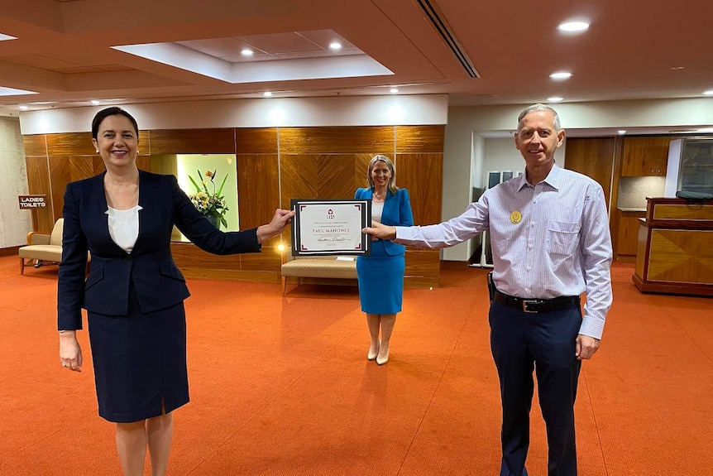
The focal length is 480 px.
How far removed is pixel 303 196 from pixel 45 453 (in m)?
4.85

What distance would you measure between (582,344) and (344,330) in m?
3.20

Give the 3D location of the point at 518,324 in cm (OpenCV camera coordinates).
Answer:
(71, 38, 211)

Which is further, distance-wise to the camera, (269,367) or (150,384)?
(269,367)

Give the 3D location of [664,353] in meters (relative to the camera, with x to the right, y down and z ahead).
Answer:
(2.76, 1.04, 4.29)

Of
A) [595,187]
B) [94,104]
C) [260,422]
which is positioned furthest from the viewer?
[94,104]

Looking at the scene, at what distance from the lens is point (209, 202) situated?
25.4ft

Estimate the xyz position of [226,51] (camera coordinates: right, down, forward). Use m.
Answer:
(-1.40, -2.00, 5.16)

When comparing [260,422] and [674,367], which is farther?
[674,367]

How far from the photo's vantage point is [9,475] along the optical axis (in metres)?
2.55

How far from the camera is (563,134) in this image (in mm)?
2146

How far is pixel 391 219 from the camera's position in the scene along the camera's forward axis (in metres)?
3.75

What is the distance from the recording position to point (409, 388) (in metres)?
3.58

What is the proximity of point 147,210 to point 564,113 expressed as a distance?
22.9 ft

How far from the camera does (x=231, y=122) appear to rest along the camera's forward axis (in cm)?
721

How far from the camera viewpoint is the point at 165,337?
6.82 ft

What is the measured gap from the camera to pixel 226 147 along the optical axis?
7.29 meters

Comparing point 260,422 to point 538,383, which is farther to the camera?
point 260,422

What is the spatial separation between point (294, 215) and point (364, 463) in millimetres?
1408

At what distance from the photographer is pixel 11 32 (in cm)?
366

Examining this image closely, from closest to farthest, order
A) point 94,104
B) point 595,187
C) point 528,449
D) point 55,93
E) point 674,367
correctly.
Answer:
point 595,187 < point 528,449 < point 674,367 < point 55,93 < point 94,104

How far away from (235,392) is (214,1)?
9.12ft

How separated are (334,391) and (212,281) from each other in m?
4.52
